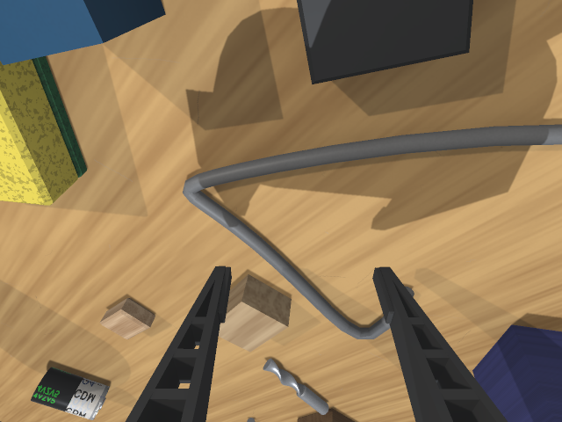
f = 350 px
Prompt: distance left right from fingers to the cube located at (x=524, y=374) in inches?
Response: right 4.5

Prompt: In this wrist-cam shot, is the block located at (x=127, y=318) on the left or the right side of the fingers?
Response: left

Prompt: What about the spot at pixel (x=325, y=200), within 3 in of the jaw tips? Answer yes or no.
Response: yes

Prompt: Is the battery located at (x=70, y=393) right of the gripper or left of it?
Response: left

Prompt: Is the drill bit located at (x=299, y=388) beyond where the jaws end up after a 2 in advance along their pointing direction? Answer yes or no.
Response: no

